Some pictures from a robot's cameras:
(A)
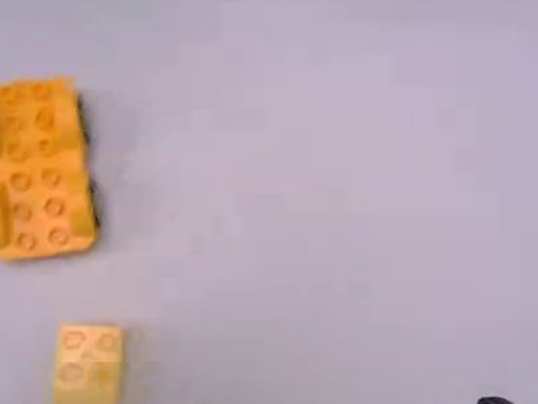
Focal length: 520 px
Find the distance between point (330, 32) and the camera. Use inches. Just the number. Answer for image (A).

13.4

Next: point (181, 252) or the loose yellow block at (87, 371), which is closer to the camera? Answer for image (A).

loose yellow block at (87, 371)

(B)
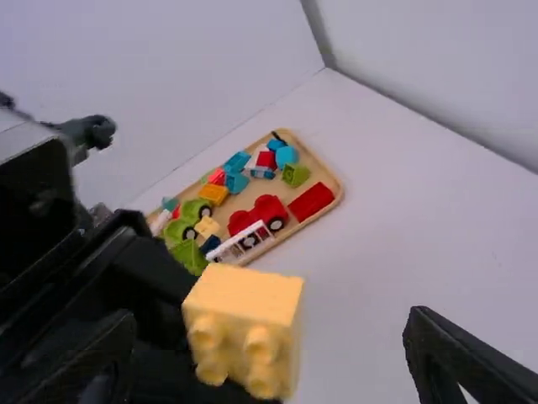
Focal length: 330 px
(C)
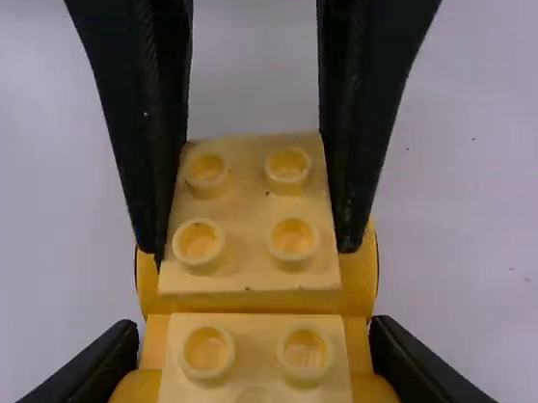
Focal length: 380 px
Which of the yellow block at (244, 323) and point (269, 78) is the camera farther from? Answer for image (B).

point (269, 78)

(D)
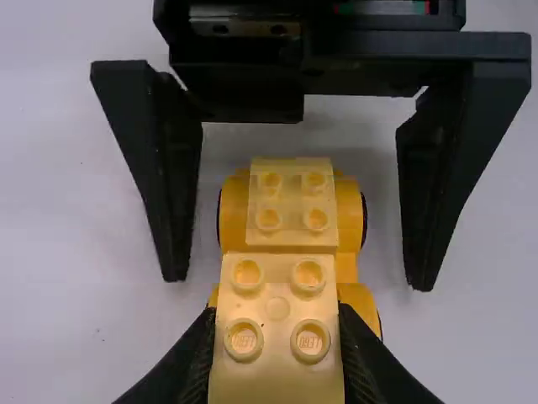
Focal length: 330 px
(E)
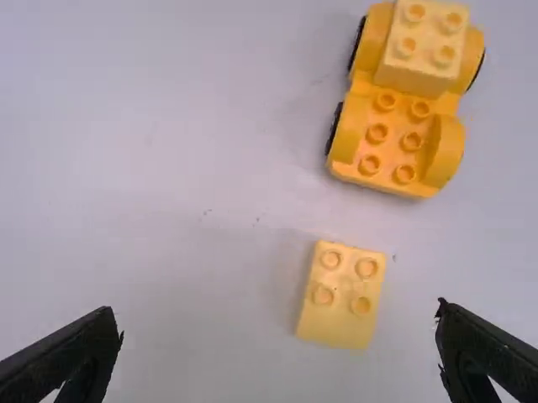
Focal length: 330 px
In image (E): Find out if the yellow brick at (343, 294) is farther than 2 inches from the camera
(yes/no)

yes

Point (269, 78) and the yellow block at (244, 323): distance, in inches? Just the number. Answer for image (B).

29.0

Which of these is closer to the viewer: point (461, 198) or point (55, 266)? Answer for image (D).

point (461, 198)

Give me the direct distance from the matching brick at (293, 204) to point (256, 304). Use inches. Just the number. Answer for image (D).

1.6

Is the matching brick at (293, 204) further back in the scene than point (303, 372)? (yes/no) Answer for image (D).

yes

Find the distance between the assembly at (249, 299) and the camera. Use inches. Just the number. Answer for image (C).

2.6

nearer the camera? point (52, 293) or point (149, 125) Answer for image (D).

point (149, 125)

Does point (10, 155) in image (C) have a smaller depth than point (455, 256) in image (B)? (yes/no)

yes

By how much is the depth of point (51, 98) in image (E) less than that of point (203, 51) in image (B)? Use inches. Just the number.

19.2

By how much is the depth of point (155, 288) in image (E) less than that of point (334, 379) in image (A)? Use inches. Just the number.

4.7

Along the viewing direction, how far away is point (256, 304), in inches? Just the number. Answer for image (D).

3.4

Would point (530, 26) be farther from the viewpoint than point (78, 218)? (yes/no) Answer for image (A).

yes

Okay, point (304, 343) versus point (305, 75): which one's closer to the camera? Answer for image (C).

point (304, 343)

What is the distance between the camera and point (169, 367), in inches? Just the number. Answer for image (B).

4.4

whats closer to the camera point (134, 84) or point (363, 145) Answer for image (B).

point (363, 145)

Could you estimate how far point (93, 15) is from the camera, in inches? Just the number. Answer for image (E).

7.6

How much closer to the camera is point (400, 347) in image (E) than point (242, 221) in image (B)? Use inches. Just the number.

14.0

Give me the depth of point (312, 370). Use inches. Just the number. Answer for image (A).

11.3

